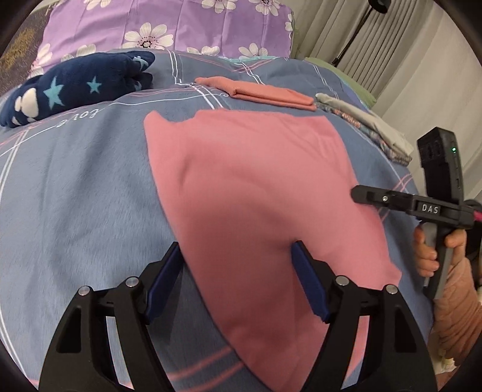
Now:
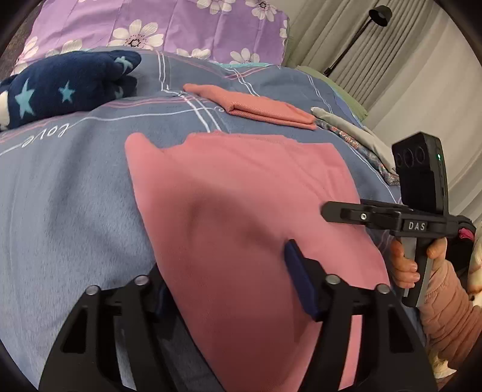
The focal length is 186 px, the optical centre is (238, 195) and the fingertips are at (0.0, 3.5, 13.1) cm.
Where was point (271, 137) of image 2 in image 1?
[269, 113]
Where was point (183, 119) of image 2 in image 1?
[193, 102]
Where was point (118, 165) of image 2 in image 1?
[141, 133]
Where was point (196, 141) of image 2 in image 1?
[203, 115]
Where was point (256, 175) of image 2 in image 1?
[251, 137]
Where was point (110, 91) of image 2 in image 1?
[130, 84]
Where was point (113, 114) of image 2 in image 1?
[135, 101]
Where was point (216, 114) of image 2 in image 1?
[221, 98]
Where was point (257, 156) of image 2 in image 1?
[253, 124]
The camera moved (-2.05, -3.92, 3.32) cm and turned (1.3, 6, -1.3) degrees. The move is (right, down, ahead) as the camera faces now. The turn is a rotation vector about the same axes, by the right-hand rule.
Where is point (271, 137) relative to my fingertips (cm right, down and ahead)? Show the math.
Same point in image 1: (269, 113)
Lens distortion: small
With the camera's turn undone = (269, 113) rotated by (-1.3, -6, 1.3) degrees = (251, 119)
Disparity in x = 251 - 271 = -20 px
Pixels from centre = 251 - 238 = 13 px
Depth = (focal length * move right - pixels from centre * move ahead) / disparity = (186 * (-2.05) - 13 * 3.32) / (-20) = (-381.3 - 43.16) / (-20) = -424.46 / (-20) = 21.2 cm
Right of the camera ≈ 4.0 cm
Down from the camera ≈ -6.9 cm
From the fingertips = (right, down, depth) - fingertips = (4.0, -6.9, 21.2) - (0.0, 3.5, 13.1) = (4.0, -10.4, 8.1) cm
Between the fingers? no
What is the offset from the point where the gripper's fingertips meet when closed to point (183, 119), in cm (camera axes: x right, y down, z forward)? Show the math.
Same point in image 1: (193, 102)
Lens distortion: too large to triangulate
Estimated depth ≈ 18.5 cm
Right of the camera ≈ -6.0 cm
Down from the camera ≈ -8.3 cm
From the fingertips = (right, down, depth) - fingertips = (-6.0, -8.3, 18.5) - (0.0, 3.5, 13.1) = (-6.0, -11.8, 5.4) cm
Between the fingers? no
